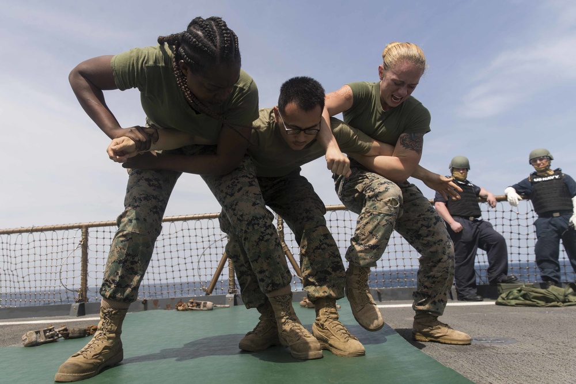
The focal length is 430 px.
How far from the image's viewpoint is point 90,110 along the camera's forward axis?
210cm

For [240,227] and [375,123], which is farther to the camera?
[375,123]

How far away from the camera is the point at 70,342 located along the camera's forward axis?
2.99 m

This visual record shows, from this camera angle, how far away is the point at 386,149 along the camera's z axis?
2625mm

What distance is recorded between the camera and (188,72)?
6.67 ft

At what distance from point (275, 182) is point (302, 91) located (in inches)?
25.2

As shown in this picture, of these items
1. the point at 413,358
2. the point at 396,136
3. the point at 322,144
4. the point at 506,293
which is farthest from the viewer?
the point at 506,293

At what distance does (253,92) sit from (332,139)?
479mm

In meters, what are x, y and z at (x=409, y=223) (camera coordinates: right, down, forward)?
(0.74, 0.19, 2.60)

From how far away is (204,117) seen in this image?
2.21 meters

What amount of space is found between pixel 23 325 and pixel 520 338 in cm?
463

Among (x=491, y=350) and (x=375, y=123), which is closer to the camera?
(x=491, y=350)

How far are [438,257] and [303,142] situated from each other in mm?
1067

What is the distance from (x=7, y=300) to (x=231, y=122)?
228 inches

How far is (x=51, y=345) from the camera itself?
2.91 metres

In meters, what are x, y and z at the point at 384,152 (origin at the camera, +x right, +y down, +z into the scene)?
(0.59, -0.24, 2.61)

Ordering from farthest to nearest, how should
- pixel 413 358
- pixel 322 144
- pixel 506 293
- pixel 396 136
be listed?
pixel 506 293 → pixel 396 136 → pixel 322 144 → pixel 413 358

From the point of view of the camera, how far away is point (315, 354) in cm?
201

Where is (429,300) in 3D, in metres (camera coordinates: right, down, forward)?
(0.84, 0.65, 2.55)

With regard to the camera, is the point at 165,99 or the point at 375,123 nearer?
the point at 165,99

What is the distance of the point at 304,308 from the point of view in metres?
4.06

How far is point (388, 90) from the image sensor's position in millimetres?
2553

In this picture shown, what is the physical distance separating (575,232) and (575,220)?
16cm
